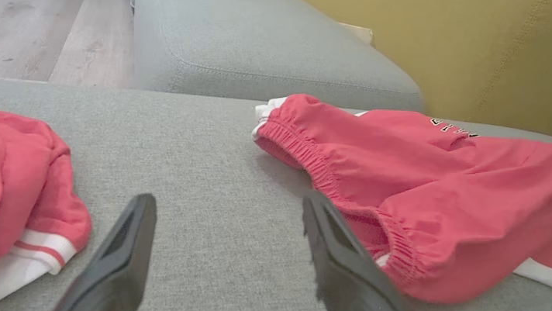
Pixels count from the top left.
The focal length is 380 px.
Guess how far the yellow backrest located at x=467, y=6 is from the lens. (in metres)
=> 0.810
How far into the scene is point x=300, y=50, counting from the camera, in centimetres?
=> 75.1
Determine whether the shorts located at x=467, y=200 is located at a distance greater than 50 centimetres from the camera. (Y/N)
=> N
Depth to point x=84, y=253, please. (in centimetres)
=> 19.8
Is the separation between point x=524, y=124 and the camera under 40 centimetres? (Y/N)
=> N
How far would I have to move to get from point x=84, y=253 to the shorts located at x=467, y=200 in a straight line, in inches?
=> 9.7
